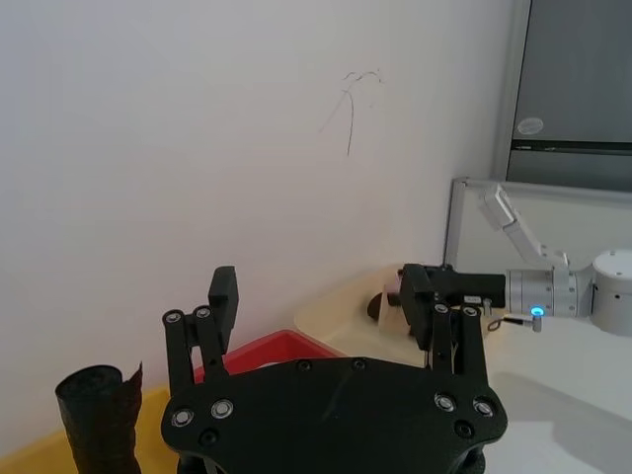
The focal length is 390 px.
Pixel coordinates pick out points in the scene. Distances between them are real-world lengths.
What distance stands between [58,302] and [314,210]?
406 millimetres

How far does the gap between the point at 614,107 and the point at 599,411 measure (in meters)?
0.884

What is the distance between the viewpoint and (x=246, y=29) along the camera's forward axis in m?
0.493

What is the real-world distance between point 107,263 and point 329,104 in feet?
1.376

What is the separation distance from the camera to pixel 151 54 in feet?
1.343

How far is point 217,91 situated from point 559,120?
1.125 m

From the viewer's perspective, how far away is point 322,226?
70.7cm

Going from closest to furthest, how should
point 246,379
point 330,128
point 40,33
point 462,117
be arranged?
point 246,379 < point 40,33 < point 330,128 < point 462,117

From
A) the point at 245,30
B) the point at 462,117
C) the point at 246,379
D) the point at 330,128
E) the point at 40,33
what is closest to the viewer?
the point at 246,379

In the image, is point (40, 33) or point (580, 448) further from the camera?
point (580, 448)

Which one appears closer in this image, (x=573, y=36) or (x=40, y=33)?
(x=40, y=33)

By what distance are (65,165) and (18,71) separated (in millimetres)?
84

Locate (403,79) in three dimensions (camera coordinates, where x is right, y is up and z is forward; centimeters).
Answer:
(18.0, 32.6, 79.2)

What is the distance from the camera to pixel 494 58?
111.6cm

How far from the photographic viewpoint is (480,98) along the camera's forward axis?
1.096 m

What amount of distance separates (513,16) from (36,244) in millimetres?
1366

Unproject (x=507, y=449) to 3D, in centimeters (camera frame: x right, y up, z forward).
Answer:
(26.0, -28.6, 52.1)

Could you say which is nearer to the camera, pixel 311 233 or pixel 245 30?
pixel 245 30

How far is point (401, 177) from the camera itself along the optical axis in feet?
2.840

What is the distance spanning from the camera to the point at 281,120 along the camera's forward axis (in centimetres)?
57.3

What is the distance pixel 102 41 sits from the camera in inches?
14.60

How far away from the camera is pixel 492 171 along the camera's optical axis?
4.252 feet

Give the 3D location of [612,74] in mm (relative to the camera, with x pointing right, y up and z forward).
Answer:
(831, 459, 1076)
